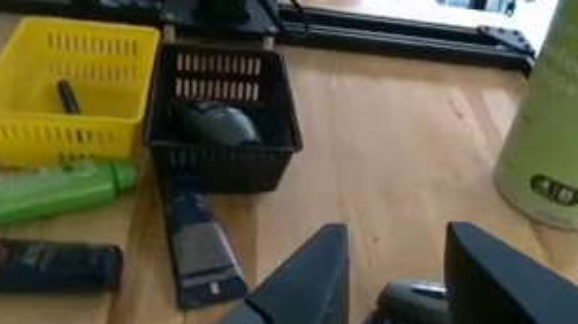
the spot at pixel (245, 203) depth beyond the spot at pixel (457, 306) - 37 centimeters
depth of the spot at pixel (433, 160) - 55 centimeters
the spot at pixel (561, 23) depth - 43 centimeters
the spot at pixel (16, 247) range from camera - 39 centimeters
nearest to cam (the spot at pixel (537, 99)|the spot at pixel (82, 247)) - the spot at pixel (82, 247)
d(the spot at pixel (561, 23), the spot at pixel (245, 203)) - 27 centimeters
